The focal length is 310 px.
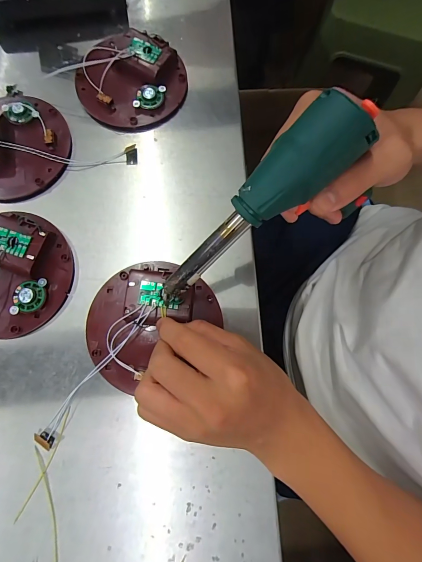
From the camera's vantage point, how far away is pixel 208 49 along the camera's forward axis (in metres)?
1.398

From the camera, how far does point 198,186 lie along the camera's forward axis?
321 mm

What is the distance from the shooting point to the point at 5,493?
243 mm

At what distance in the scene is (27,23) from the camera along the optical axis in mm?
355

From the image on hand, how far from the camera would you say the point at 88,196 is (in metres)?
0.312

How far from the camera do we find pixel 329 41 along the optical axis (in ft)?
2.656

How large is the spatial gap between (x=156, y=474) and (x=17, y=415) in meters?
0.131

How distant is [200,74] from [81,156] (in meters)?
1.559

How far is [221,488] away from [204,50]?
169.8cm

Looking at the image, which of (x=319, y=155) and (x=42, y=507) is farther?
(x=42, y=507)

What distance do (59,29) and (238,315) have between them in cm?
42.3

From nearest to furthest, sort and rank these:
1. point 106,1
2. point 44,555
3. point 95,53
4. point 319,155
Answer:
point 319,155
point 44,555
point 95,53
point 106,1

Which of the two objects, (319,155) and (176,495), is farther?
(176,495)

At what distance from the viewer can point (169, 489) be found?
0.835 feet

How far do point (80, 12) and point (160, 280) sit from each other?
351 millimetres

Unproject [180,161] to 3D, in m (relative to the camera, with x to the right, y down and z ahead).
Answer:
(-0.034, -0.129, 0.330)

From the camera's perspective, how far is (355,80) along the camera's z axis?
1.252 m

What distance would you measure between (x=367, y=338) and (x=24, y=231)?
1.045ft

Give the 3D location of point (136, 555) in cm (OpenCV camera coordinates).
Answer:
(-6.0, 21.8, 24.1)

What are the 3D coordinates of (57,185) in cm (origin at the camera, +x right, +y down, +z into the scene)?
(-16.1, -10.0, 31.2)

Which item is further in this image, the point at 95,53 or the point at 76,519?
the point at 95,53

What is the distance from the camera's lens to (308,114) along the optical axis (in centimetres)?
18.5

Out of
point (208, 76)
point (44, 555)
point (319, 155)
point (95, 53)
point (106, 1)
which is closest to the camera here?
point (319, 155)
